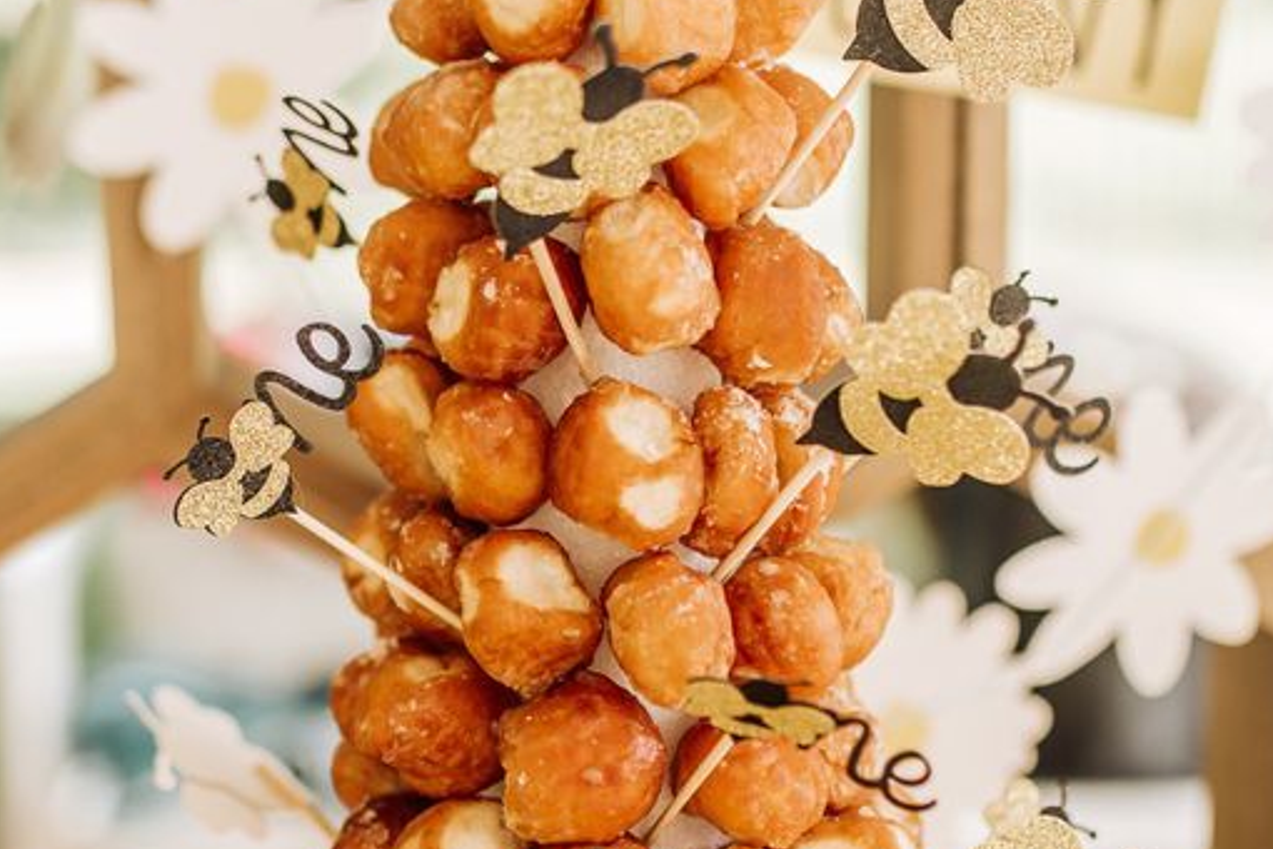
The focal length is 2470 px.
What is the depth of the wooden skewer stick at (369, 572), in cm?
77.1
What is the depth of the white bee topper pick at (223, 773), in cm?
93.0
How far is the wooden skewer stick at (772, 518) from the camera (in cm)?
75.7
